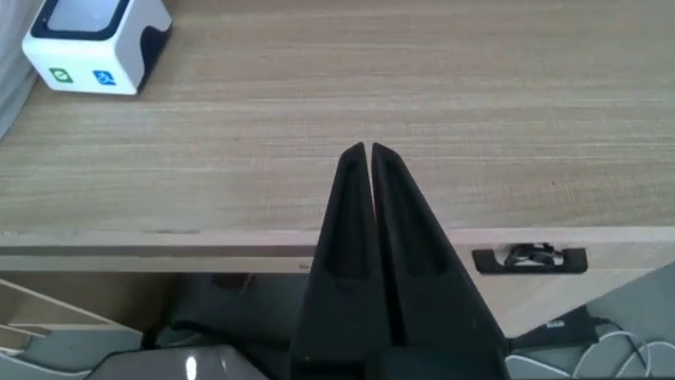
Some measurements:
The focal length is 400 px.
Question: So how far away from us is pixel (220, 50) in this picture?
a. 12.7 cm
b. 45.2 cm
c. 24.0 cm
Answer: b.

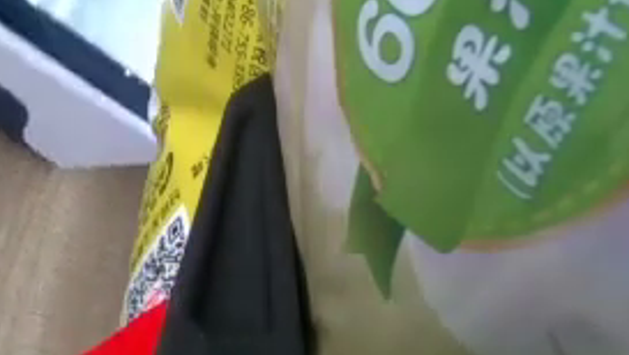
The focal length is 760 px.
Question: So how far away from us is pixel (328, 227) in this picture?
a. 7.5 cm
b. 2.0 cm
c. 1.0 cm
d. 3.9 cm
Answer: a.

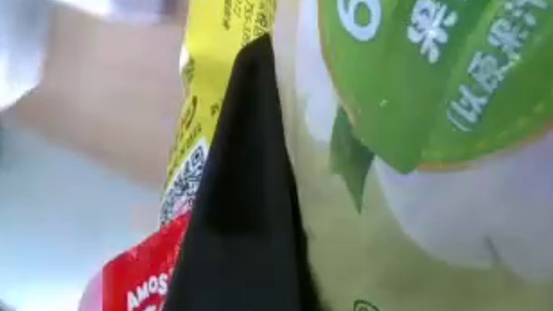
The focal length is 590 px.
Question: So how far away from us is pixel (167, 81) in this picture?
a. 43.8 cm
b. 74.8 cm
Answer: a.

